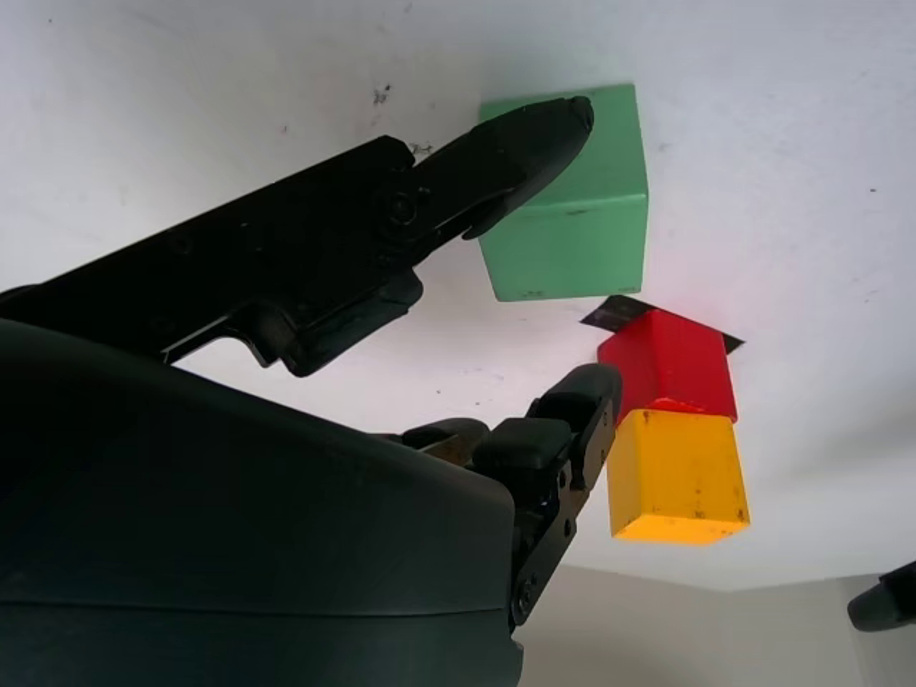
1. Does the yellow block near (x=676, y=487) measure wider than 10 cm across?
no
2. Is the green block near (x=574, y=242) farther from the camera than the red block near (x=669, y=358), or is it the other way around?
red block
